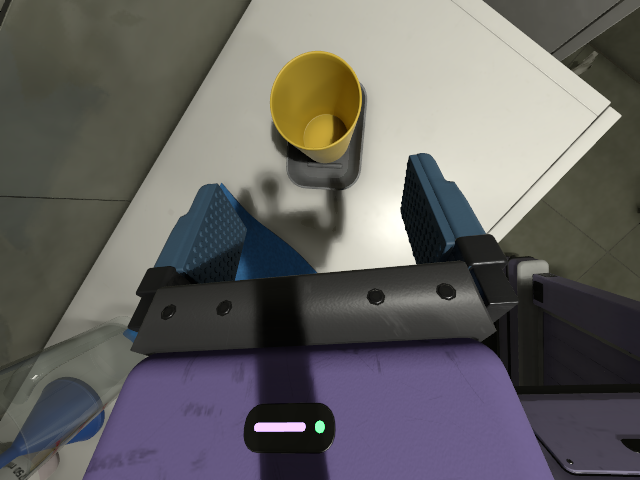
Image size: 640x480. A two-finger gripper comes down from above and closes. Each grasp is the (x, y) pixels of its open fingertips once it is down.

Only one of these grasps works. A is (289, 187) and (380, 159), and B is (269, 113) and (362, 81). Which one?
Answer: B

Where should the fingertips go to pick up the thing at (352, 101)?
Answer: [[292, 153], [361, 128]]

